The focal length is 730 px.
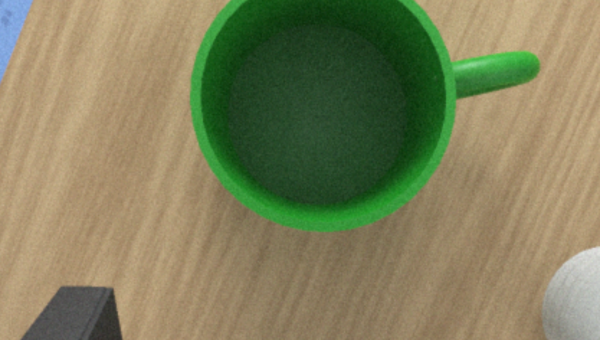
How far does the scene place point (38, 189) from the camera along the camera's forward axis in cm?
29.8

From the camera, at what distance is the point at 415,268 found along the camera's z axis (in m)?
0.298

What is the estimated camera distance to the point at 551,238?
0.298m

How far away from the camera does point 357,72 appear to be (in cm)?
29.3

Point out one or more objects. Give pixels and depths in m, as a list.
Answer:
- mug [331,95]: 0.293 m
